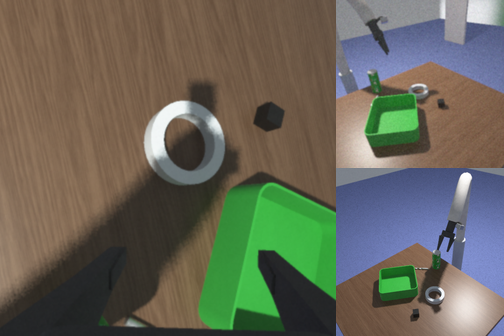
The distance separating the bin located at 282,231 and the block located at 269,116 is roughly 183 mm.
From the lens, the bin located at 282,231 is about 459 mm away.
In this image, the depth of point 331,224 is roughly 477 mm.
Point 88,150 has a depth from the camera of 348 mm.
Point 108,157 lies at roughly 356 mm from the camera.
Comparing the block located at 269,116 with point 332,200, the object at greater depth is point 332,200.
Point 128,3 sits 389 mm from the camera.
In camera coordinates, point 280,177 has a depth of 474 mm.
